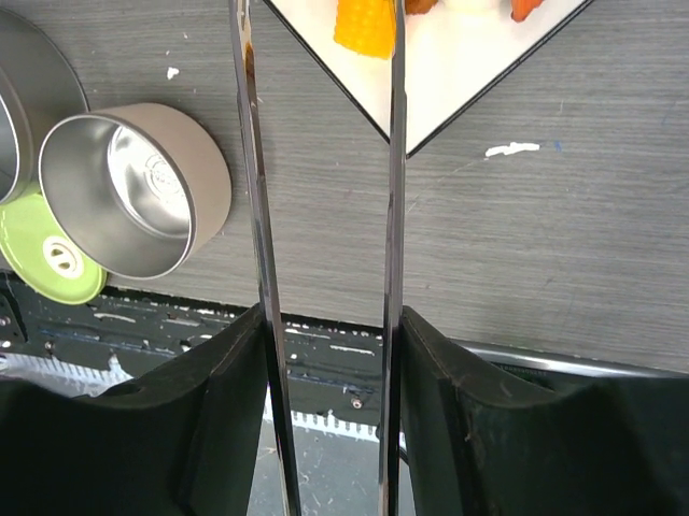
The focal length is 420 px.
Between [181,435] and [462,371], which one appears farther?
[462,371]

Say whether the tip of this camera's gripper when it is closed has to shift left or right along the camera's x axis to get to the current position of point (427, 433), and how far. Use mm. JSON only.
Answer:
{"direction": "right", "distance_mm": 22}

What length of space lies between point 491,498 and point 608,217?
10.22 inches

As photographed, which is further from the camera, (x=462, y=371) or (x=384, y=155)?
(x=384, y=155)

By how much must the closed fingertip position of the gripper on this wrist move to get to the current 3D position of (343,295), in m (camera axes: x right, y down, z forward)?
(0.006, 0.008, 0.194)

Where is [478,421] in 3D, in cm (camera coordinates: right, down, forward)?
(2.0, 2.2, 5.9)

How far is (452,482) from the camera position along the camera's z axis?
0.073m

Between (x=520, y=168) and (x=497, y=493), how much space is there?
0.244 meters

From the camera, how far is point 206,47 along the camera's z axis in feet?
0.919

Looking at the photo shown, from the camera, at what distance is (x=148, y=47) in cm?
29.0

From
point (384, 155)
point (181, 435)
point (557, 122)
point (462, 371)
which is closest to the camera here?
point (181, 435)

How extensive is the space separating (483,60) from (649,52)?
0.086 metres

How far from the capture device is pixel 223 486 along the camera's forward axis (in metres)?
0.087

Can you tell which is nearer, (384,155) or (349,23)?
(349,23)

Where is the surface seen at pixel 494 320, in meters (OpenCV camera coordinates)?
(0.118, 0.044, 0.320)

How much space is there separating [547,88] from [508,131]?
3.0 centimetres

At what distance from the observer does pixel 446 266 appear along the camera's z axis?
30.9cm

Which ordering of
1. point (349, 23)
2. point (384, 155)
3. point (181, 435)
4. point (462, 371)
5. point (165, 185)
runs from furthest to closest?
point (165, 185), point (384, 155), point (349, 23), point (462, 371), point (181, 435)

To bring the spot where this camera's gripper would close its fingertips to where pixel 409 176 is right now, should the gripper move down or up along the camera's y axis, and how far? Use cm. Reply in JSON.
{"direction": "up", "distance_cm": 7.6}

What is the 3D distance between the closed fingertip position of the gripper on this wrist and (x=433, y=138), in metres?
0.147

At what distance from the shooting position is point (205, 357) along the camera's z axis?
0.094 meters

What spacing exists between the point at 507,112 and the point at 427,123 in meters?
0.051

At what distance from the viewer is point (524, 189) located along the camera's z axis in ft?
0.888

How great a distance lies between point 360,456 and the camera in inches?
16.71

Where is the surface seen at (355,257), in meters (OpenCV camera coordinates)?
(0.013, -0.004, 0.324)

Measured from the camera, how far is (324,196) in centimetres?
30.8

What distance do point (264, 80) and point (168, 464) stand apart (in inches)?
10.54
